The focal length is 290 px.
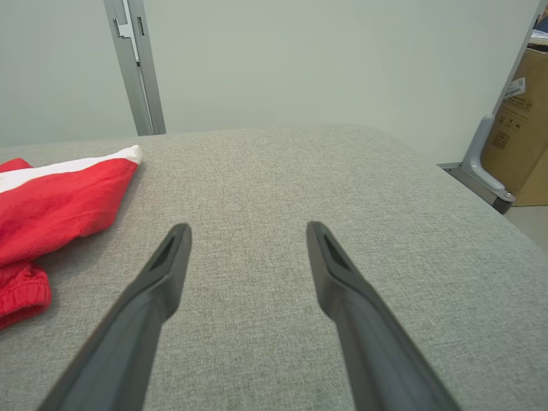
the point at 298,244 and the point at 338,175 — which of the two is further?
the point at 338,175

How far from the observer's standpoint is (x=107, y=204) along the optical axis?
0.740ft

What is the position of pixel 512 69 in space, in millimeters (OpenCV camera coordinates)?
(661, -379, 865)

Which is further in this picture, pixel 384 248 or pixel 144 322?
pixel 384 248

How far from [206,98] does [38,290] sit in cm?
58.9

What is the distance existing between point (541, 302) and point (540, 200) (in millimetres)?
966

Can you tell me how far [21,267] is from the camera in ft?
0.59

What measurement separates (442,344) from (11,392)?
9.83 inches

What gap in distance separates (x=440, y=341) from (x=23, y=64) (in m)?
0.78

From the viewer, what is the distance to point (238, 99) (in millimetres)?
694

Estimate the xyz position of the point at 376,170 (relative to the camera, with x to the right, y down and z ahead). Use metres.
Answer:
(0.116, -0.040, 0.349)

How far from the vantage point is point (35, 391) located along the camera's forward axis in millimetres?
138

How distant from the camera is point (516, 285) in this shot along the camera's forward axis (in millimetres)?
233

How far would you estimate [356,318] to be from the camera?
7.5 centimetres

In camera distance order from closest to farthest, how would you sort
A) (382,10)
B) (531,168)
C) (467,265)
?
(467,265) < (382,10) < (531,168)

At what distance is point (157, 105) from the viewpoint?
65.2cm

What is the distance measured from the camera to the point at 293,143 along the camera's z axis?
1.294 feet

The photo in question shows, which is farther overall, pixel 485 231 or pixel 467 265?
pixel 485 231

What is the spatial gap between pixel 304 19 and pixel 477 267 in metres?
0.60

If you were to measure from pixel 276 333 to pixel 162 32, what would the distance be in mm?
628

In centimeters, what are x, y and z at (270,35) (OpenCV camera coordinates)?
(-0.7, -36.9, 63.3)

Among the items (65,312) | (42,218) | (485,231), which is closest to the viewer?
(65,312)

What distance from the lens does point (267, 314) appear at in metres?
0.19
